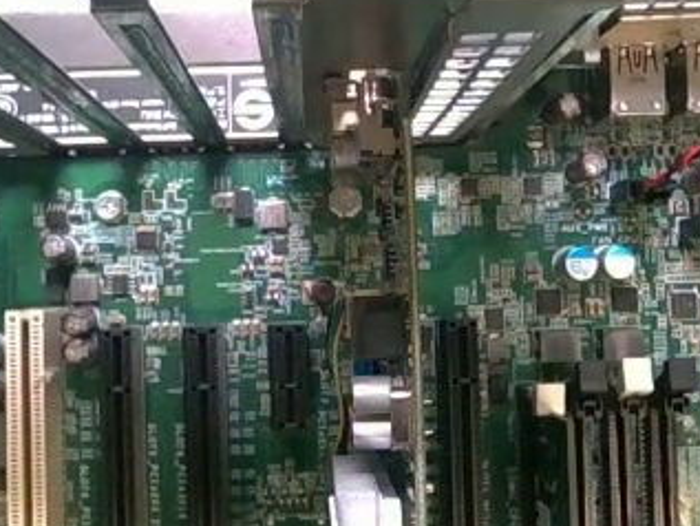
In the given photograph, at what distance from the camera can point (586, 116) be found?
216 mm

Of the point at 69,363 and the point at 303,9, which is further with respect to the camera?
the point at 69,363

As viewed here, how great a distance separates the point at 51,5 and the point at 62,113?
6.5 centimetres

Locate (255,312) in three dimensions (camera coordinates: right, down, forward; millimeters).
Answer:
(-24, 12, 216)

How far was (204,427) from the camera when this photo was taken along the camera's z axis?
0.211 meters

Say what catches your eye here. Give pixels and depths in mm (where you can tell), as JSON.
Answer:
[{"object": "metal slot covers", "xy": [146, 58], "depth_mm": 132}, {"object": "gpu", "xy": [372, 409]}]

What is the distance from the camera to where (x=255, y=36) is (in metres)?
0.125

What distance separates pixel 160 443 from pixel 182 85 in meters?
0.099

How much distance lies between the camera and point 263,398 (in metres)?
0.215

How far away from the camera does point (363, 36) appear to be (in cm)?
12.7

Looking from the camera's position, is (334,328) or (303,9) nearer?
(303,9)

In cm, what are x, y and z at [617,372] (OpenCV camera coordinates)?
(6.1, 2.5, 20.2)

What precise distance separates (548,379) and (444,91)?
0.294ft

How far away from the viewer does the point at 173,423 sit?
0.214 m

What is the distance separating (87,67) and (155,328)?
0.090m

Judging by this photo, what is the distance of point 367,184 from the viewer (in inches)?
8.50

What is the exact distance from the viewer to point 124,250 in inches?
8.45
